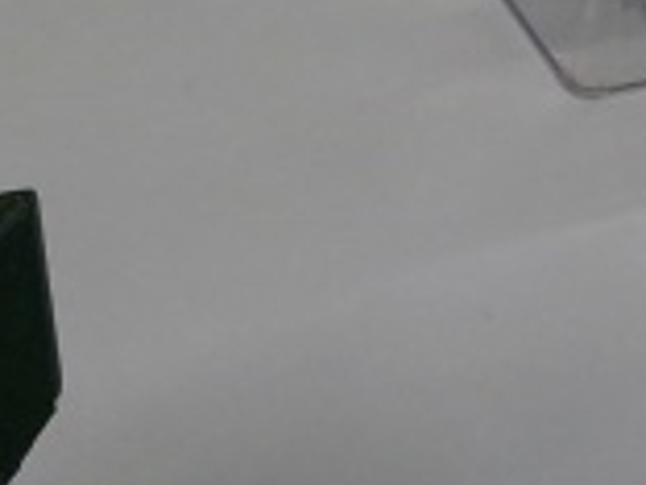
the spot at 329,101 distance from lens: 25 centimeters
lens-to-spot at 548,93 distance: 26 centimeters
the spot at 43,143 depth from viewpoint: 24 centimeters
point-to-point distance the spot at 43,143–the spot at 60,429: 8 centimeters
